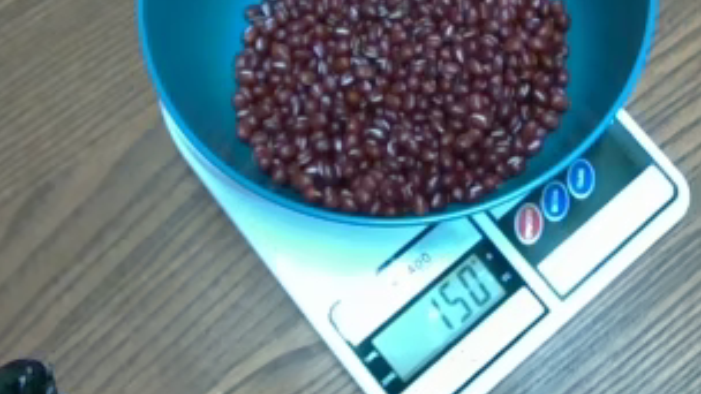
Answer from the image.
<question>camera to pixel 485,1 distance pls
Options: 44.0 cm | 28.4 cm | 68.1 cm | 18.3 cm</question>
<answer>28.4 cm</answer>
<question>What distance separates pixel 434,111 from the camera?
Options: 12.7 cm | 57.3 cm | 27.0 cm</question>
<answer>27.0 cm</answer>
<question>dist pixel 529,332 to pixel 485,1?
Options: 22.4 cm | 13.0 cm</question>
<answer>13.0 cm</answer>
